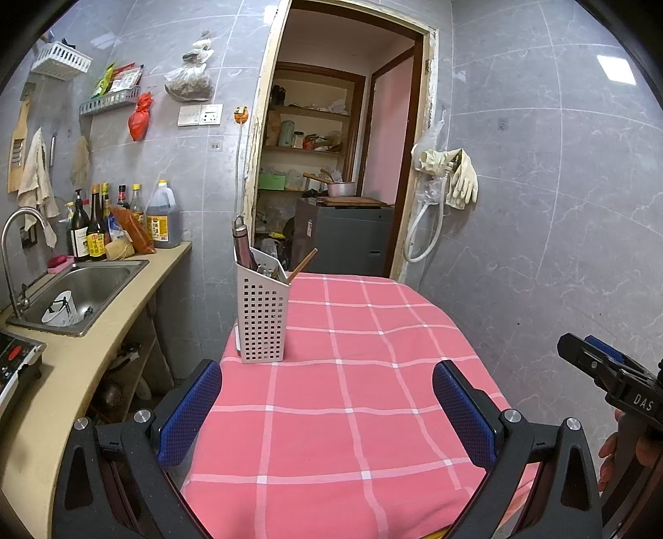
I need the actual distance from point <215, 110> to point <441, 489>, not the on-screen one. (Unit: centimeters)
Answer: 114.7 cm
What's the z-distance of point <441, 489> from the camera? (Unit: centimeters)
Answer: 19.8 cm
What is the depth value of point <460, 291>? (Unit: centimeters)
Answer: 94.9 cm
